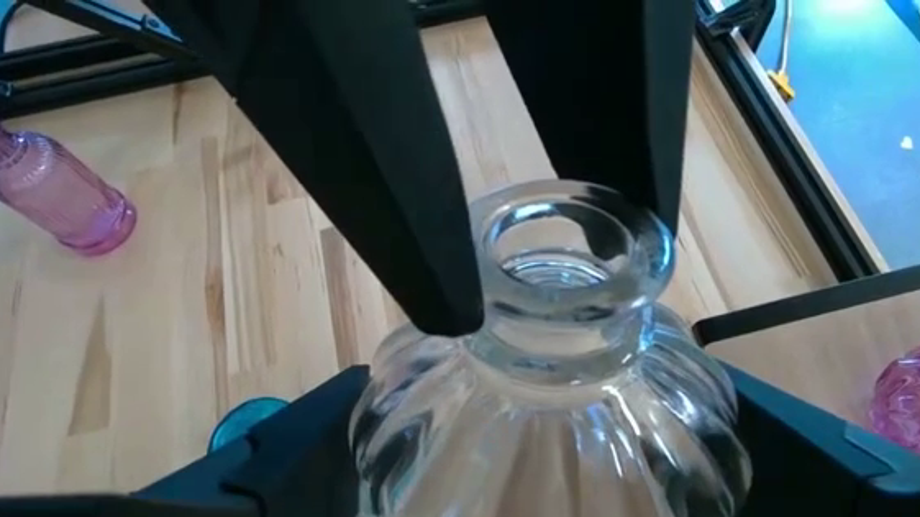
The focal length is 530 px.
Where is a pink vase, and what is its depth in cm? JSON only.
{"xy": [36, 178], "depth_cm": 40.1}
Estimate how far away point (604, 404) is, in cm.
6.7
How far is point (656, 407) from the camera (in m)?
0.07
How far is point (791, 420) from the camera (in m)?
0.08
